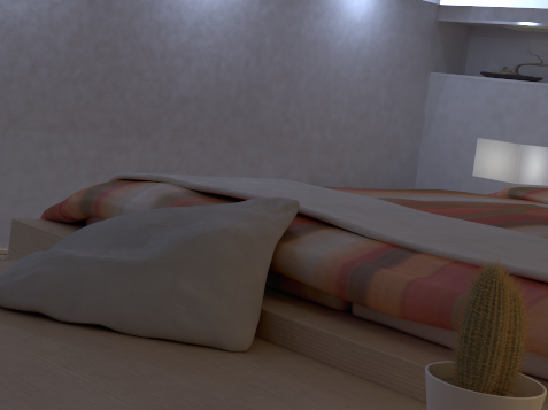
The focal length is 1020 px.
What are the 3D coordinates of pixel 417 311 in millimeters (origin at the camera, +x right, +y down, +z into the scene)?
(236, 174, 1696)

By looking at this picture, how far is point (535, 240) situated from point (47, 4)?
2221mm

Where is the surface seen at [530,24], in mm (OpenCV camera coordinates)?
(1243, -874, 4895)

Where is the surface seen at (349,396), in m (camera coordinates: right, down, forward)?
(0.11, 0.29, 1.56)

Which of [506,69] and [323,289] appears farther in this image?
[506,69]

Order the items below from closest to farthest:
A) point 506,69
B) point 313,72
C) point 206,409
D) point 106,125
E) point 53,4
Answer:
point 206,409 < point 53,4 < point 106,125 < point 313,72 < point 506,69

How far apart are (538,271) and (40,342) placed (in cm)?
81

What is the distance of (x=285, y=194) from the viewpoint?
2344 mm

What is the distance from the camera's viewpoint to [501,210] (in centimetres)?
268

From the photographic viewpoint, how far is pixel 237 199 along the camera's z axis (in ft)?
7.63

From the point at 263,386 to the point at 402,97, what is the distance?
3791mm

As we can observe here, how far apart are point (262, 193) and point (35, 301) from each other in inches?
27.1

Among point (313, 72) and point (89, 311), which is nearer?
point (89, 311)

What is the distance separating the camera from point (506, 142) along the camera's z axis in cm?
436

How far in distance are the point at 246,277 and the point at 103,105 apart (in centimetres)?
230

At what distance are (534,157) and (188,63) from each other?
5.05 ft

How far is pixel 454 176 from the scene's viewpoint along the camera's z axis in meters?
5.21

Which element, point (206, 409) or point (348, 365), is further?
point (348, 365)

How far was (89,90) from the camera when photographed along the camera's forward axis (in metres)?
3.88

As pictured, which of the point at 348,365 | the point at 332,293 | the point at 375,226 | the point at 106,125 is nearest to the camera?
the point at 348,365

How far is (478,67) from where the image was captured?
5465 millimetres

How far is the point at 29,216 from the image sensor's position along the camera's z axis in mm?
3798

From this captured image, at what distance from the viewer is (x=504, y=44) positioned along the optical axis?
535cm
